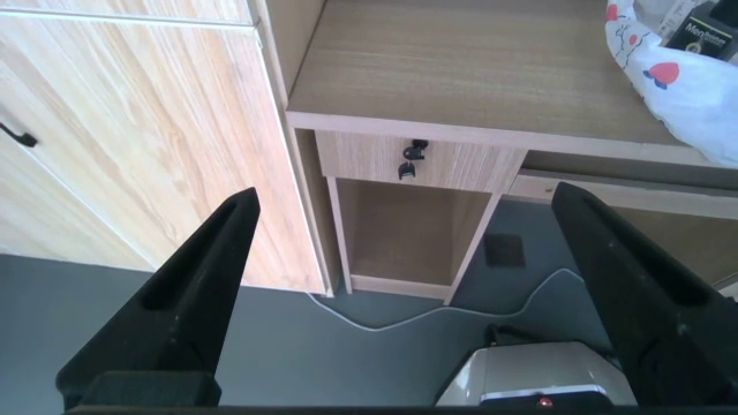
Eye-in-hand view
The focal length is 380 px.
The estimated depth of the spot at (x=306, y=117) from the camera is 48.3 cm.
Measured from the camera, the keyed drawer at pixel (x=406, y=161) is 54.4 cm away.
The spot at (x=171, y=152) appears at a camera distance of 57.5 cm.
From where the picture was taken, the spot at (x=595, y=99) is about 49.6 cm away.
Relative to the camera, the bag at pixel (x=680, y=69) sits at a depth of 39.4 cm.
